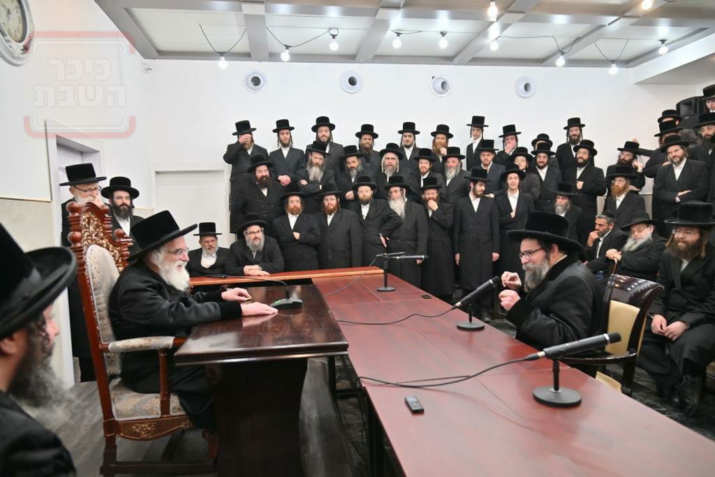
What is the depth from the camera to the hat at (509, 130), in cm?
740.0
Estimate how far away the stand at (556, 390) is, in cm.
142.3
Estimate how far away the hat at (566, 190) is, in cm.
610.0
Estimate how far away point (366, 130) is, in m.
6.880
